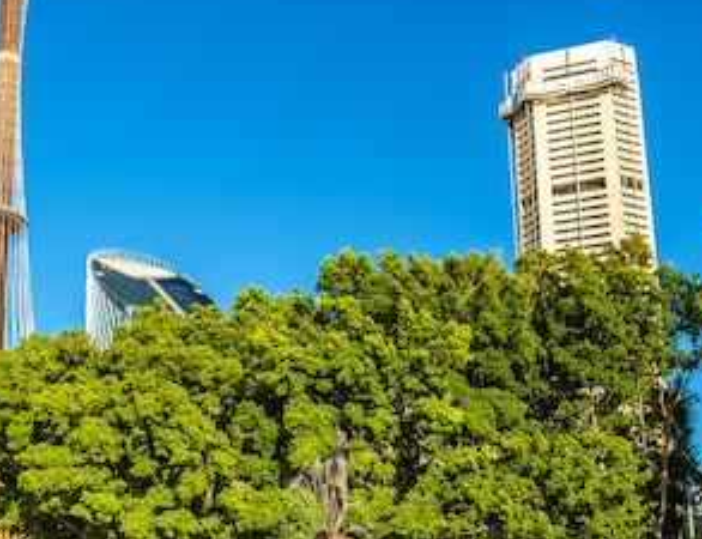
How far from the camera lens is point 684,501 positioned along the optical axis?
41.7 metres

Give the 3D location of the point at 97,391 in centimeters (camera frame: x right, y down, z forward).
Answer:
(-712, 343, 3535)

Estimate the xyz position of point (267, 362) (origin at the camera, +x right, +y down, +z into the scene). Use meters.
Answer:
(-2.45, 2.73, 36.95)

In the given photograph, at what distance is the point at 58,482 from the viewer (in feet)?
110

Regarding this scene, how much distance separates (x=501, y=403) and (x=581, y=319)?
3.93m

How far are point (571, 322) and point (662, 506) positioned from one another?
20.5 feet

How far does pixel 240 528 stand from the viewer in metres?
34.2

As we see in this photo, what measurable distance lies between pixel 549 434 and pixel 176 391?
11.1 meters

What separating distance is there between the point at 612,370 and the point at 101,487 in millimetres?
16093

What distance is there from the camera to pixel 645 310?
132 ft

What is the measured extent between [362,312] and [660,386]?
9.89 metres

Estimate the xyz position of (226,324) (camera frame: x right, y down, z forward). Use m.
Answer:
(-3.84, 1.70, 38.93)

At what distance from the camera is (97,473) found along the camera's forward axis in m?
34.0

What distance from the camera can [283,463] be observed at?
36.4m

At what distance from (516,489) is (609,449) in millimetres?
3316

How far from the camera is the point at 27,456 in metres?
34.5

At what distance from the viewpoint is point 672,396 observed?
135 ft

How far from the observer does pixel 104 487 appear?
111 feet
